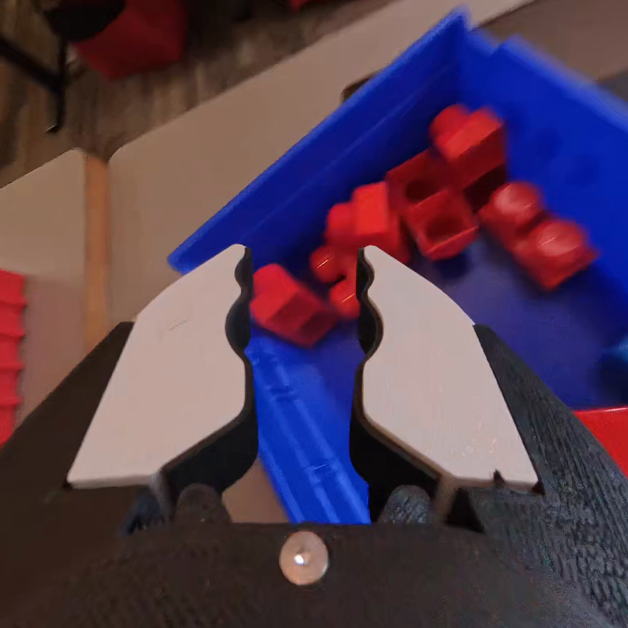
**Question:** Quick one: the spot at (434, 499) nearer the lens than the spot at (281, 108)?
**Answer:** yes

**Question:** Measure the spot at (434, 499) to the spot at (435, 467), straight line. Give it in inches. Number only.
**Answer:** 0.2

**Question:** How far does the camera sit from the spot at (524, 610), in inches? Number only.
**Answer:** 1.9

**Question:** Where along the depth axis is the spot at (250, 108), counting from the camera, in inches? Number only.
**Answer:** 14.8

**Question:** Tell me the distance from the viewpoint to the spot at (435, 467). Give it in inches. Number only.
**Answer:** 2.6

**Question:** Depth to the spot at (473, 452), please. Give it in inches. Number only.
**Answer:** 2.7

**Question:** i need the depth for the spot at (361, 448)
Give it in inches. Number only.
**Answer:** 3.0

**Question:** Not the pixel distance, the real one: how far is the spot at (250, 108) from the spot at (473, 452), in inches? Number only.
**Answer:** 15.2

